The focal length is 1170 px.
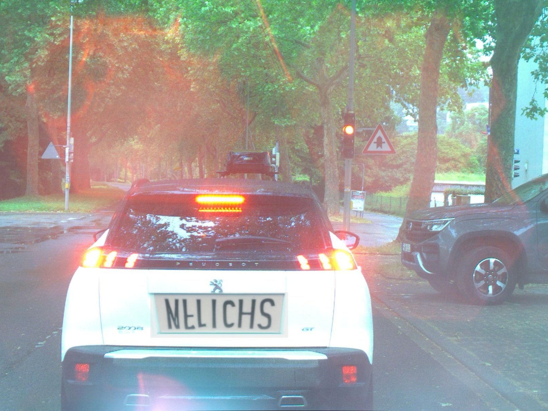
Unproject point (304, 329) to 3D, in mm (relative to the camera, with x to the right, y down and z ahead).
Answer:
(163, 649, 6183)

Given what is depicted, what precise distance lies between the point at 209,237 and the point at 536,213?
9.75 meters

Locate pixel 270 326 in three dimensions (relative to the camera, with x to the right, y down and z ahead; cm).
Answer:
(-2, 63, 614)

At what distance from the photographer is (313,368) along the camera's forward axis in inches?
240

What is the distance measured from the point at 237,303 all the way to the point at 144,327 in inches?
20.2

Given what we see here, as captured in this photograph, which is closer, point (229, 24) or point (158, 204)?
point (158, 204)

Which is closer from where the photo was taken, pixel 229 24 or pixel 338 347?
pixel 338 347

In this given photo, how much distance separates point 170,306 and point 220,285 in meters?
0.30

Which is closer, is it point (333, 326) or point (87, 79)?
point (333, 326)

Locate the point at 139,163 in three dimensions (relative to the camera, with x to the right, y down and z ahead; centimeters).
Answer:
(-73, -22, 633)

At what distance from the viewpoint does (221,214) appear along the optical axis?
20.3ft

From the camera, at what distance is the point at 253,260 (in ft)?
20.3

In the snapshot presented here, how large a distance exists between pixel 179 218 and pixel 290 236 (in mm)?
598

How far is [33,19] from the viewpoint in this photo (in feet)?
219

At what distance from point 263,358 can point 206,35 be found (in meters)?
42.2

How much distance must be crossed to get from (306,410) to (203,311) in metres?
0.76

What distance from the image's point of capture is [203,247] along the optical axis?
6163mm

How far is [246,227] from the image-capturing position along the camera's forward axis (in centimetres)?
621

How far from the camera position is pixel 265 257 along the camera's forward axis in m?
6.22

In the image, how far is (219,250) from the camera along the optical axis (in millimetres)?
6181

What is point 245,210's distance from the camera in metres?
6.17
